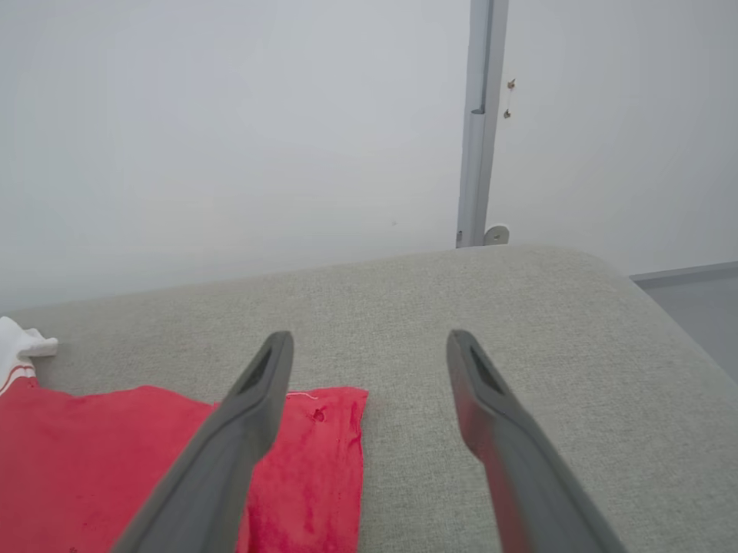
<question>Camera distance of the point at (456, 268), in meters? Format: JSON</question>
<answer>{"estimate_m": 0.400}</answer>
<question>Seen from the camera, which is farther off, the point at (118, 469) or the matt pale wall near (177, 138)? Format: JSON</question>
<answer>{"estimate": "matt pale wall near (177, 138)"}</answer>
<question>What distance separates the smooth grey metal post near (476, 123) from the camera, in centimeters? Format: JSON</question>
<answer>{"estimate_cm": 54.2}</answer>
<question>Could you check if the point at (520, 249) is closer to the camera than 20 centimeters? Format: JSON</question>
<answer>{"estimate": false}</answer>
